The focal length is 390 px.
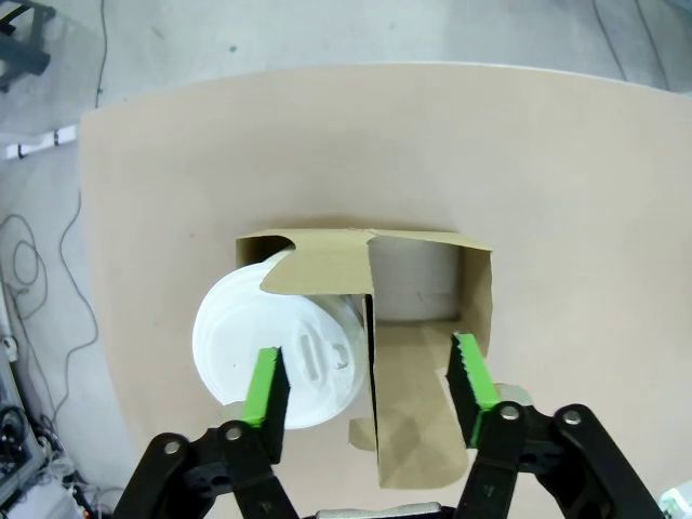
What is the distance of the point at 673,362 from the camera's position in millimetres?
369

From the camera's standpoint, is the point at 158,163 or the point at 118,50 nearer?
the point at 158,163

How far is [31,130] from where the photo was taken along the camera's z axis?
49.83 inches

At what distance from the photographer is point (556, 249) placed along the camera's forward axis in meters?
0.352

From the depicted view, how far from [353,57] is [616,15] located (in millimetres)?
1091

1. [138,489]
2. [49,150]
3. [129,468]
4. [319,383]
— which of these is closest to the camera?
[138,489]

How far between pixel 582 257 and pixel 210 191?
0.374 m

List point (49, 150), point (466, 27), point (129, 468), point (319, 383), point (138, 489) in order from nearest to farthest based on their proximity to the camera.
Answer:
point (138, 489)
point (319, 383)
point (466, 27)
point (49, 150)
point (129, 468)

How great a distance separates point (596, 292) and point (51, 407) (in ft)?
6.731

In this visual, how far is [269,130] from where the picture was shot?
33.9 centimetres

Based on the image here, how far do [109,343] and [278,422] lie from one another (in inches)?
13.62

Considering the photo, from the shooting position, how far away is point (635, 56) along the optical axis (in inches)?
41.78

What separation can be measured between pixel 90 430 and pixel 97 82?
1498mm

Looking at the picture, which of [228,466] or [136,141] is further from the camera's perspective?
[136,141]

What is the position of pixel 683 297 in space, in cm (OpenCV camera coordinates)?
(42.1, 4.1, 35.7)

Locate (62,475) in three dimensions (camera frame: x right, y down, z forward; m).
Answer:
(-1.400, 1.036, 1.368)

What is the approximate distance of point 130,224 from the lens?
1.155ft

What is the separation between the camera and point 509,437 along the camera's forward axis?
0.089 m

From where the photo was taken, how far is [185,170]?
344 millimetres

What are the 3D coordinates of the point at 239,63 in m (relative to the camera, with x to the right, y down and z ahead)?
(-0.362, -0.688, 1.182)

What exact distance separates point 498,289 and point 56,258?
1628 millimetres

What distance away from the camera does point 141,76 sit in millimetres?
1211
